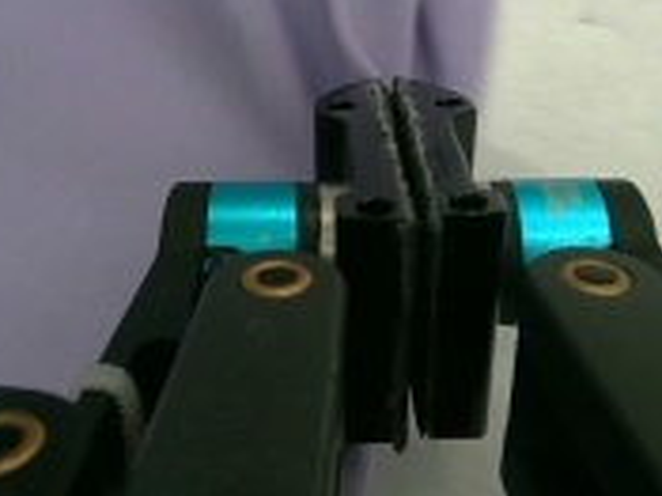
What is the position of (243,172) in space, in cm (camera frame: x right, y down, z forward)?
(-1.1, -1.0, 10.8)

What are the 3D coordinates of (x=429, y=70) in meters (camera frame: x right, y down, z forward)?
(0.014, -0.026, 0.118)

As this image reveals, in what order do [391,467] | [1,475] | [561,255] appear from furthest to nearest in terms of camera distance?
1. [391,467]
2. [561,255]
3. [1,475]

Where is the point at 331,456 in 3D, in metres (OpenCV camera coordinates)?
(0.000, 0.014, 0.057)

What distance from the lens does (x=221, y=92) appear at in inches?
4.45

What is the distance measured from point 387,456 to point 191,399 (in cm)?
4.9

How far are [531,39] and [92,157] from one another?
6.8cm

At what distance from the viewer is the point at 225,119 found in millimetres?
111

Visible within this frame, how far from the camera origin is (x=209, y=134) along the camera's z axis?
0.11 meters

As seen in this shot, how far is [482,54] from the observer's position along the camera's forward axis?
12.4 cm

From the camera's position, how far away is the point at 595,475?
0.206 feet

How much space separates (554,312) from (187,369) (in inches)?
1.21

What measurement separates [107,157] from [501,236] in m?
0.06

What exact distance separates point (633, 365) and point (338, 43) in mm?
65

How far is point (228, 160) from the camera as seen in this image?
10.9cm

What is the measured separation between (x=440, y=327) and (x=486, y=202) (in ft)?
0.04

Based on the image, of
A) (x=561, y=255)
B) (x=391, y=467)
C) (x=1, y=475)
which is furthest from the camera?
(x=391, y=467)

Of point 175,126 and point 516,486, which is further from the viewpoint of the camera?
point 175,126

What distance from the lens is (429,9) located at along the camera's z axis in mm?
122

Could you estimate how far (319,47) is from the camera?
0.11m

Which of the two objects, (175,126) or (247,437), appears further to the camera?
(175,126)

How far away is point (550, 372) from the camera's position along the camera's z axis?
2.75 inches
